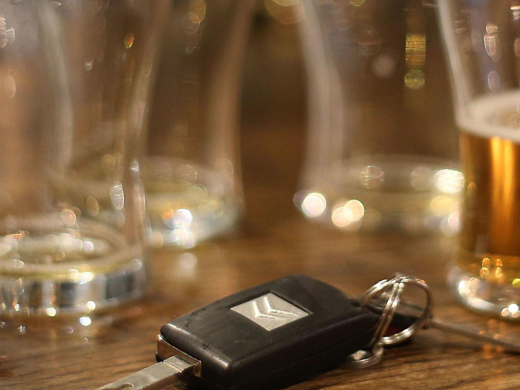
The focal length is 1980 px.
Give the depth of the key ring loop relative to the camera. [inches]
Answer: 20.7 in or so.
Camera-to-tall fluted glass @ x=37, y=18 range (inches)?
Answer: The tall fluted glass @ x=37, y=18 sits about 21.6 in away.
I want to know how far point x=94, y=27 is from the camera. [inches]
Answer: That's 21.9 in.
Distance of point x=51, y=21 from the lens (inches)?
Answer: Roughly 21.8 in.
Camera distance of point x=51, y=171 (inches)?
Answer: It's roughly 22.5 in from the lens.
What's the camera depth reading for point x=477, y=303 (inches)?
Answer: Estimated at 22.2 in.
What distance is there between the tall fluted glass @ x=37, y=18 and point x=477, y=303 (inches)?
Answer: 5.8 in
How far is the key ring loop @ x=393, y=308 located from point x=51, y=21 (inches)?
Answer: Approximately 4.9 in.
